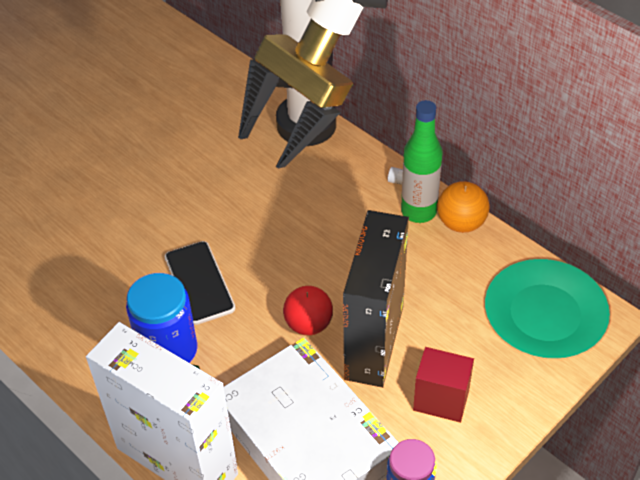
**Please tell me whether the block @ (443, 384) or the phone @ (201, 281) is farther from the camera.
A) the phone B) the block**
A) the phone

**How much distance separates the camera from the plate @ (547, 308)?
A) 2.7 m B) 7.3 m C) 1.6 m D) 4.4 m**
C) 1.6 m

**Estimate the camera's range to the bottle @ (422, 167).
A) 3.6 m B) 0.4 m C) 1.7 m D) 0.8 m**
C) 1.7 m

